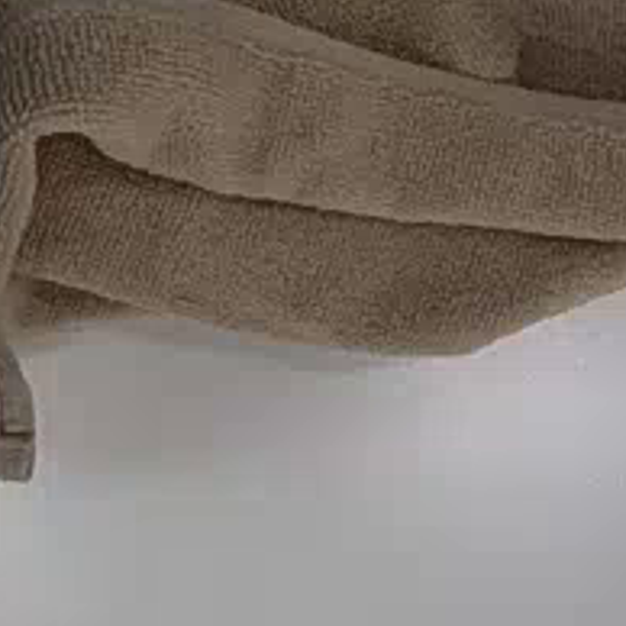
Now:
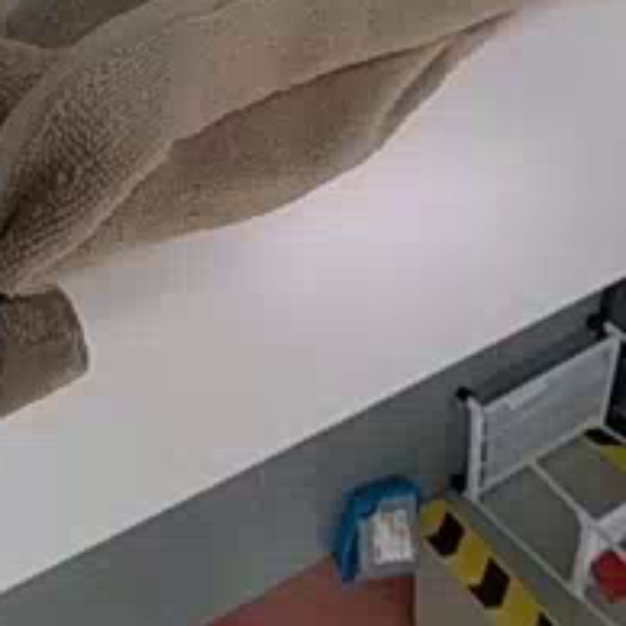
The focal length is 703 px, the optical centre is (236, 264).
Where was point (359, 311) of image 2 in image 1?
[429, 612]
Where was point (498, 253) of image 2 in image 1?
out of view
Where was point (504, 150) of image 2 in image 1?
out of view
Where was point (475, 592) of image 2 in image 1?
out of view
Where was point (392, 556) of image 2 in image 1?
out of view
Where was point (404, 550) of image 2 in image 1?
out of view
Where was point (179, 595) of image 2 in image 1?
out of view
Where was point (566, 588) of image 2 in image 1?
out of view
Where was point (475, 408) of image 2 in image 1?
out of view
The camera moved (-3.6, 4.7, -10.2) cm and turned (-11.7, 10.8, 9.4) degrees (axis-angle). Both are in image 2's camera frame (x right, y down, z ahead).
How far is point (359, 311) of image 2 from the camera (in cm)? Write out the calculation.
Same point in image 1: (429, 612)
Lens distortion: small
With the camera's turn undone = (429, 612) rotated by (11.7, -10.8, -9.4) degrees = (321, 417)
Parallax in y = 417 - 311 = 106 px
Pixels from centre = 417 - 264 = 153 px
Depth = (focal length × move down - pixels from centre × move ahead) / parallax = (703 × 4.7 - 153 × (-10.2)) / 106 = (3304.1 - (-1560.6)) / 106 = 4864.7 / 106 = 45.9 cm
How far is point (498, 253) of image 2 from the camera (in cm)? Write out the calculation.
Same point in image 1: out of view, so can't triangulate
Depth by eye ≈ 49.0 cm
